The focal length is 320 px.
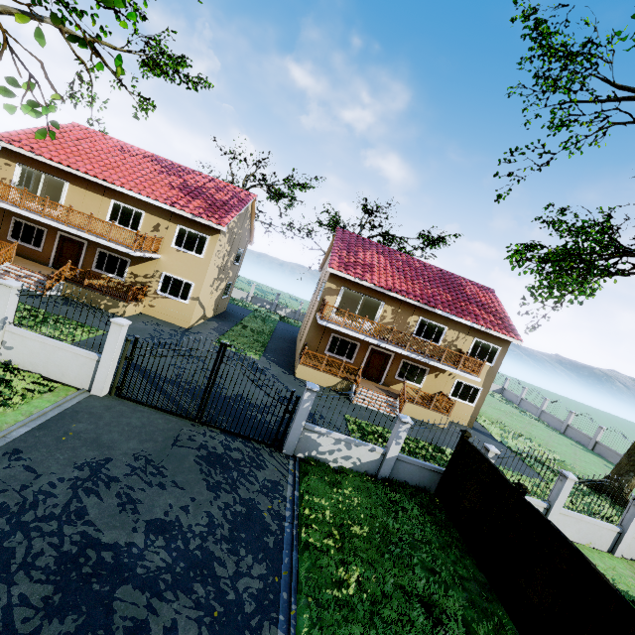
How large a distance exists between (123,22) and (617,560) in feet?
65.0

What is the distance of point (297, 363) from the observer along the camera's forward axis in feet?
64.7

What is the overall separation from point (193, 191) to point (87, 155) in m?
6.40

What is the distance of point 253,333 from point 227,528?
60.6ft

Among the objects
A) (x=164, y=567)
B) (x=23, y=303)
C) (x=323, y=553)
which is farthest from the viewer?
(x=23, y=303)

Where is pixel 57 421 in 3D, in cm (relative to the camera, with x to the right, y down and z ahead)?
(-678, 270, 827)

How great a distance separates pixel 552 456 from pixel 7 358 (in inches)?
1154

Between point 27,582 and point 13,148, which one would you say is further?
point 13,148

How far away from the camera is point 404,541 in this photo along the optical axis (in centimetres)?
850

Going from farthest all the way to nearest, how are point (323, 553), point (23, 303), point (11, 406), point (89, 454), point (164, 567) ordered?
point (23, 303) → point (11, 406) → point (89, 454) → point (323, 553) → point (164, 567)

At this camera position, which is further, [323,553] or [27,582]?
[323,553]

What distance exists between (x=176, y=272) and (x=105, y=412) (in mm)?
11939

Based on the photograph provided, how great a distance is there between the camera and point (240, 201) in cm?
2175

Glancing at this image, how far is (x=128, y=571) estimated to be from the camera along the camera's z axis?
17.9ft

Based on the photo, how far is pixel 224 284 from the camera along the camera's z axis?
25562mm

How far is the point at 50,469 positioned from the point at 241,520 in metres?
4.26

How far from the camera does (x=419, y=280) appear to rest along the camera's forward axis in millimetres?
22078

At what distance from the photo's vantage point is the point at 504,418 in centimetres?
2803

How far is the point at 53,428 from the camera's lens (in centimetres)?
798

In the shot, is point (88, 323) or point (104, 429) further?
point (88, 323)

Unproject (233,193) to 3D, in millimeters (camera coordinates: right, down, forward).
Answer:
(-5917, -8717, 22406)

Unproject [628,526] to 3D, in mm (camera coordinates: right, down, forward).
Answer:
(11465, 7698, 11703)

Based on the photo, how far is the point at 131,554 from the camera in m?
5.75
